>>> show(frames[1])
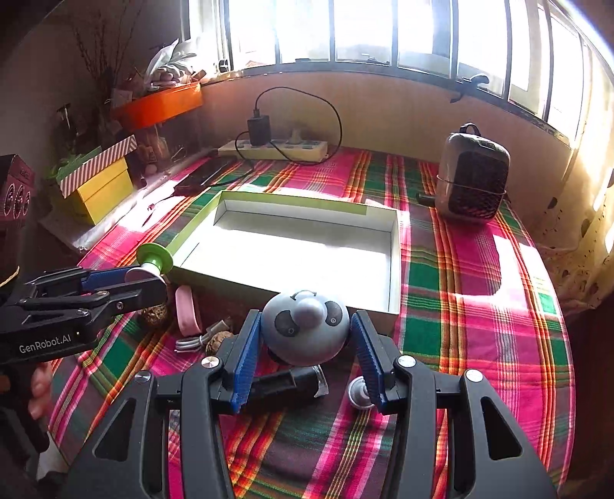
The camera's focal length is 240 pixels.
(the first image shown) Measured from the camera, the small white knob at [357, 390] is 6 inches away.
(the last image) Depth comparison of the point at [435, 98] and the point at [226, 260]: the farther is the point at [435, 98].
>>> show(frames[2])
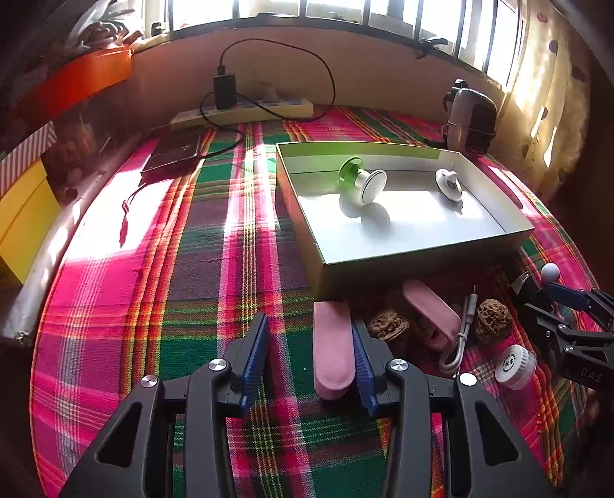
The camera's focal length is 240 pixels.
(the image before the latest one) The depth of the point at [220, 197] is 12 inches.
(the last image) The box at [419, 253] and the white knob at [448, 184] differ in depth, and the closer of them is the box.
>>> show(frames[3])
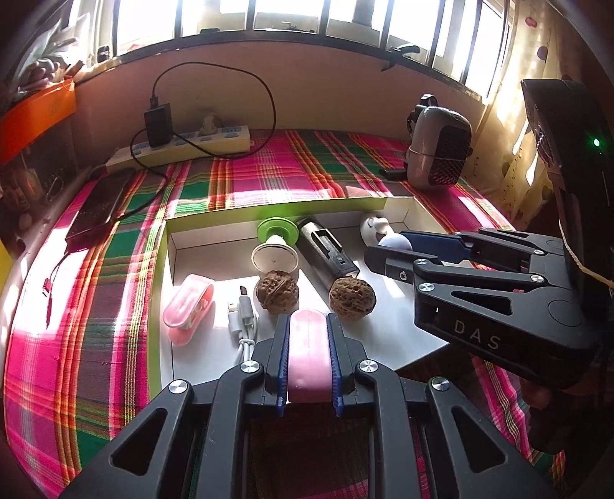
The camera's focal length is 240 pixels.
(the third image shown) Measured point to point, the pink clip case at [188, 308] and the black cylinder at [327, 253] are 4 inches apart.
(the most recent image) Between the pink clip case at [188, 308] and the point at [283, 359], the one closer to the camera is the point at [283, 359].
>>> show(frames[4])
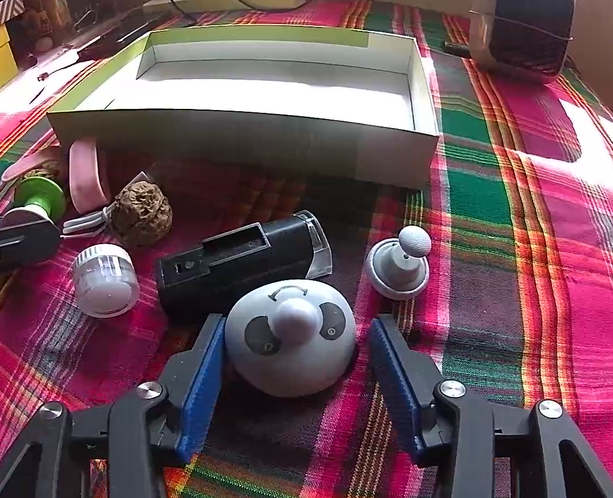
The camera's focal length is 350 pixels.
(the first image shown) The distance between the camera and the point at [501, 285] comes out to 9 inches.
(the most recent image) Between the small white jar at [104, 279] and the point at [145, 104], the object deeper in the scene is the point at [145, 104].
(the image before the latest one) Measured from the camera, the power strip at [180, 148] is 12 inches away.
